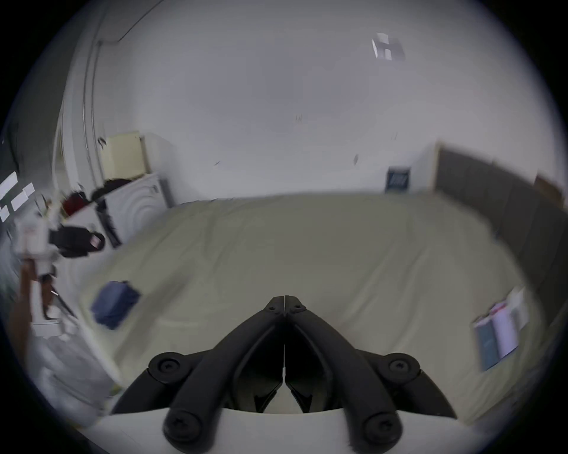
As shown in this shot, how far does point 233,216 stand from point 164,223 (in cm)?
50.4

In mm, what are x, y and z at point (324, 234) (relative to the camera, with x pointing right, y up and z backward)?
(146, -26, -598)

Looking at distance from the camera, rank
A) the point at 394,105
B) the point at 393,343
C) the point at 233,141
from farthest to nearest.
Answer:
the point at 233,141, the point at 394,105, the point at 393,343

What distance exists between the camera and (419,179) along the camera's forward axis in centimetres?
90.3

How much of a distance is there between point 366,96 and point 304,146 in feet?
1.747

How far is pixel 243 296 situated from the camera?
1.290 feet

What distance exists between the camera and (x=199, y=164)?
3.865 ft

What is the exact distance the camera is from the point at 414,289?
1.069ft

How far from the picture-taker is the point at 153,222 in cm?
94.6

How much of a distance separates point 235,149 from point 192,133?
412 mm

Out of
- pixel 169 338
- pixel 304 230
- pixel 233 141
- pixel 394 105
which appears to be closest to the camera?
pixel 169 338

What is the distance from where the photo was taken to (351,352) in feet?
0.169

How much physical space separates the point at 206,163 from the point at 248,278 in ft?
3.576

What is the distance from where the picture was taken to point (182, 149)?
1.133 meters

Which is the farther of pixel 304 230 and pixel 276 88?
pixel 276 88

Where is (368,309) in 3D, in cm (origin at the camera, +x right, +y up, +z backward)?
(18.9, -18.3, -31.6)

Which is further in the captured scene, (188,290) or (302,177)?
(302,177)

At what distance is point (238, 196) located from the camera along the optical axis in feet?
4.111

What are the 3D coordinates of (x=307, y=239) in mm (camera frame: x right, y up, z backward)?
(80, -44, -583)

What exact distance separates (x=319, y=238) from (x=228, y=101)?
1089 millimetres

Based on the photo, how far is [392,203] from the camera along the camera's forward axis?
755 millimetres

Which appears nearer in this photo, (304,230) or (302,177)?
(304,230)

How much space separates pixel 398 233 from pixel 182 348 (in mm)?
740
